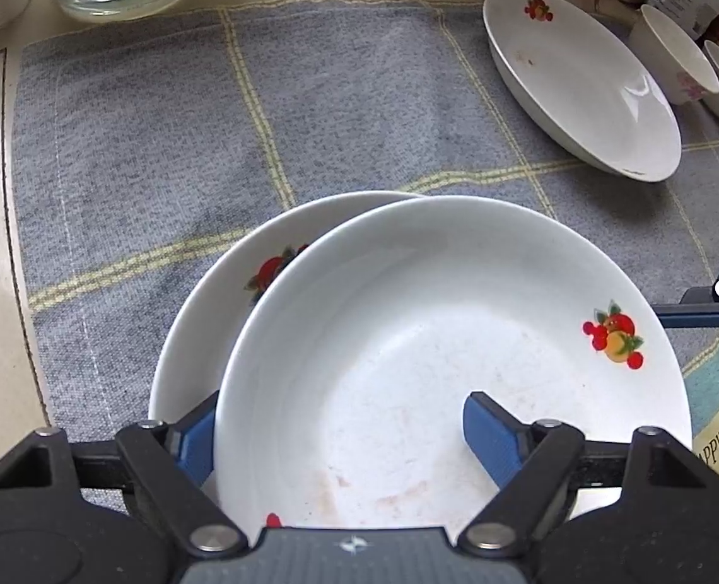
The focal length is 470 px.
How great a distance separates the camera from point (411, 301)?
0.167 metres

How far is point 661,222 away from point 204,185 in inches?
12.03

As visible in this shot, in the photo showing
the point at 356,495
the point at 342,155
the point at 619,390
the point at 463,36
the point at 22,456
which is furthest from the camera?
the point at 463,36

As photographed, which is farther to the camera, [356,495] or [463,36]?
[463,36]

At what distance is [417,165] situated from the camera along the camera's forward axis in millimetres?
225

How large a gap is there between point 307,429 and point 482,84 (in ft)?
0.788

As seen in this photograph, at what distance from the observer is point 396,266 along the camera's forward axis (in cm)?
16.2

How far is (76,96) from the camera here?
7.46 inches

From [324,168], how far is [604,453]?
0.172m

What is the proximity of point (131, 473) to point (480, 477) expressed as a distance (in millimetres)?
120

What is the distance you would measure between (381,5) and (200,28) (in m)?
0.124

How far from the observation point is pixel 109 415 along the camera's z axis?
0.498ft

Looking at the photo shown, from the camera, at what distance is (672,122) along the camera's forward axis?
29.3 cm

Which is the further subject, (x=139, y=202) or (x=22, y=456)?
(x=139, y=202)

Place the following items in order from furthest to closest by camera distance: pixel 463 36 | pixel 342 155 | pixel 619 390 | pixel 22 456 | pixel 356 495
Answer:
pixel 463 36 > pixel 342 155 > pixel 619 390 > pixel 356 495 > pixel 22 456

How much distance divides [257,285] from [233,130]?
0.311 feet

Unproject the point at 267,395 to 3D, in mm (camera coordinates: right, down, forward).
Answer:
(-28, 31, 139)

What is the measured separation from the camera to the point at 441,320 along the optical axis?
169 mm

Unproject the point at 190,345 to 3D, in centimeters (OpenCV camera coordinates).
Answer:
(-5.2, 1.7, 13.9)

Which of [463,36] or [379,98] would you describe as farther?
[463,36]

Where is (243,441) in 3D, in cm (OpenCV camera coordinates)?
(-3.4, 4.4, 12.9)

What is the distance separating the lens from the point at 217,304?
0.146 meters

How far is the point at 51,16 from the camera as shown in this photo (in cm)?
20.3
